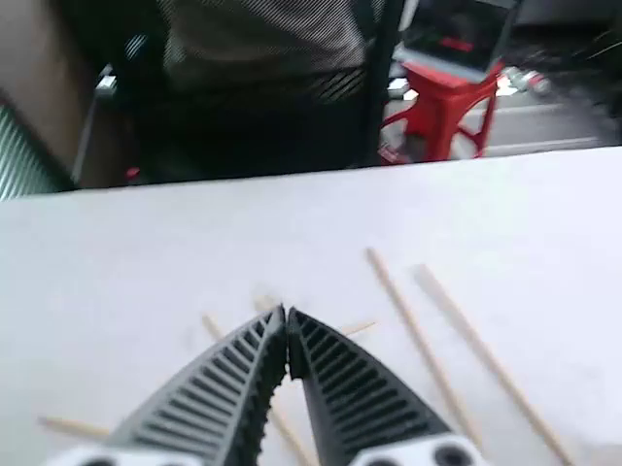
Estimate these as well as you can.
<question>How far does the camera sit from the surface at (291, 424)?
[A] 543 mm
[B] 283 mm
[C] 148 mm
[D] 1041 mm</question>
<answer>[B] 283 mm</answer>
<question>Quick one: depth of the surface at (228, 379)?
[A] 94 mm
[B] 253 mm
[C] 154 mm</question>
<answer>[A] 94 mm</answer>
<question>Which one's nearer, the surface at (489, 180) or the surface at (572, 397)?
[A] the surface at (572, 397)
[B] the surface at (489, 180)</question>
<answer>[A] the surface at (572, 397)</answer>
